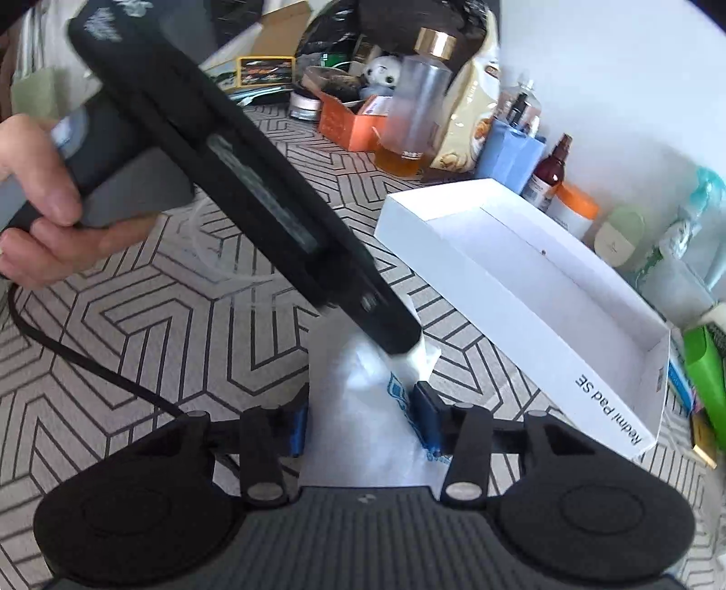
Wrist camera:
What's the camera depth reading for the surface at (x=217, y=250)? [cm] Roughly 22.9 cm.
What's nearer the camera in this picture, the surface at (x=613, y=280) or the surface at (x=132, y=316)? The surface at (x=132, y=316).
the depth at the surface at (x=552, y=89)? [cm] Roughly 36.3 cm.
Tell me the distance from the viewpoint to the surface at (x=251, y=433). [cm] Roughly 7.6 cm.
